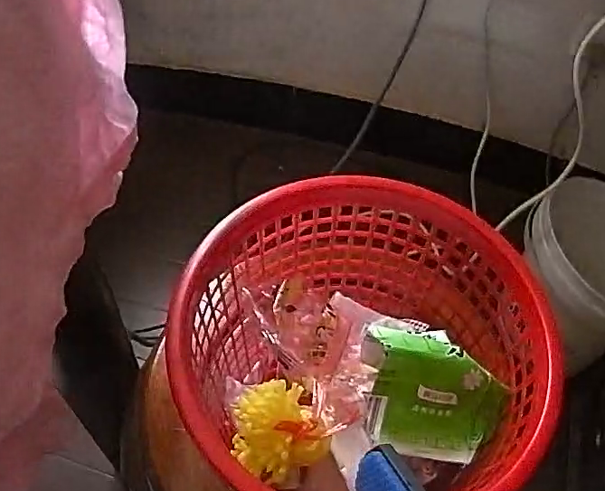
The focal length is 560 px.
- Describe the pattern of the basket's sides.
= The basket's sides have a grid of small openings, like a lattice.
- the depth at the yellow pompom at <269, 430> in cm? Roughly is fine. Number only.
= 25
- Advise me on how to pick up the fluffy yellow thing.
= Grip it gently, without crushing it.
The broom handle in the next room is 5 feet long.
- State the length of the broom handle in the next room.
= 5 feet
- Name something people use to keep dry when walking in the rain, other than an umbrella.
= A raincoat
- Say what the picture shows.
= A red plastic basket holds a green packet, a yellow pompom-like item and clear plastic wrapping, with a pale bucket and some cables nearby.
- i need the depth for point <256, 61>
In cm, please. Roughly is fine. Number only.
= 111
